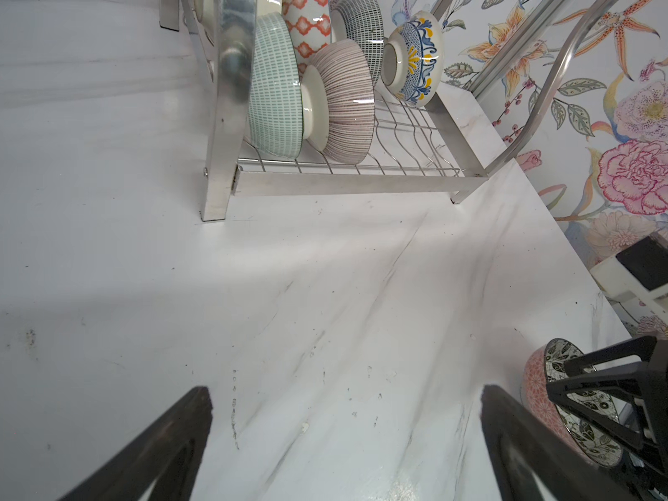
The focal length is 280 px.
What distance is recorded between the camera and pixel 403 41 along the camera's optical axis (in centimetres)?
39.1

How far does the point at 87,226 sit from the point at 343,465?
0.262 meters

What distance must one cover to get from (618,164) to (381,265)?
0.636 m

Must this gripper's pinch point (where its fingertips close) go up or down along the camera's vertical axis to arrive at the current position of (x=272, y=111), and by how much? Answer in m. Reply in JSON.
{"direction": "up", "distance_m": 0.152}

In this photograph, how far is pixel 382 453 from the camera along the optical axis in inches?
9.48

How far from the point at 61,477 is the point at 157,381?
0.056m

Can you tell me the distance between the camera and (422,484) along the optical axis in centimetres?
24.4

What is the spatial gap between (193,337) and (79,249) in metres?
0.101

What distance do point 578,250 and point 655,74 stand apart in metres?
0.352

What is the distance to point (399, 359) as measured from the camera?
0.943 feet

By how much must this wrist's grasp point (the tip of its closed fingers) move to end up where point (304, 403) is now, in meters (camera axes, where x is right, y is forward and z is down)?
(-0.027, 0.137, 0.067)

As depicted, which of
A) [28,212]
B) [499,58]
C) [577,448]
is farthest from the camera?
[499,58]

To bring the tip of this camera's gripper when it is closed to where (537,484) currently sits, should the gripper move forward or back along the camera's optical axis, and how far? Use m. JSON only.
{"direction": "back", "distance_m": 0.021}

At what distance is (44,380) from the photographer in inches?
6.99

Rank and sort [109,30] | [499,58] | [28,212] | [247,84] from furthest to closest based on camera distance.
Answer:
[499,58], [109,30], [28,212], [247,84]

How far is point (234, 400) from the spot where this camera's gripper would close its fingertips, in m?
0.151

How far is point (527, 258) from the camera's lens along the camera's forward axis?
0.492 m

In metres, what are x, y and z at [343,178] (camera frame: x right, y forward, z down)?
(0.010, 0.276, -0.067)

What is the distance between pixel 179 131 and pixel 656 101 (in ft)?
2.764

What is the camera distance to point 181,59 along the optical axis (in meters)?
0.338

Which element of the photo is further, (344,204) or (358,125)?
(344,204)

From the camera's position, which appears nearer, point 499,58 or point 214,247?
point 214,247

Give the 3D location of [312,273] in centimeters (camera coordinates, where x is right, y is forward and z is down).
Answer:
(-2.1, 28.8, 2.2)

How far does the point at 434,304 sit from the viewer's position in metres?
0.343

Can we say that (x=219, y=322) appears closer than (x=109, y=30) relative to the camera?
Yes

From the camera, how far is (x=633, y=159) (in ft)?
1.813

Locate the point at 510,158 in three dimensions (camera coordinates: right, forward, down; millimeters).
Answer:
(251, 384, -122)
